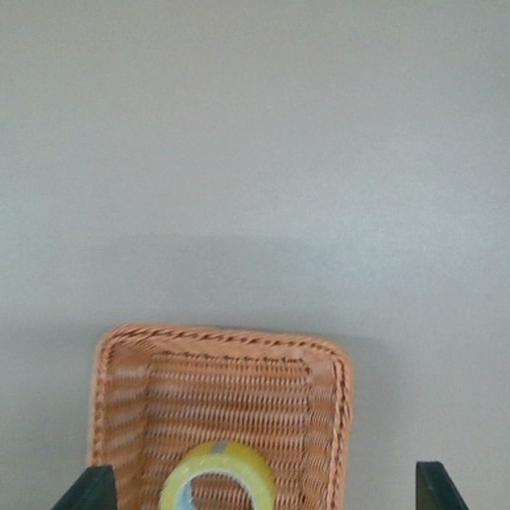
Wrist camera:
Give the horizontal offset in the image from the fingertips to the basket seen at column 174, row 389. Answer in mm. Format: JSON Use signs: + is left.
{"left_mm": 117}
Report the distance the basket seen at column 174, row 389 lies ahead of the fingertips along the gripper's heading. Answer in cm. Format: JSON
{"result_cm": 36.6}
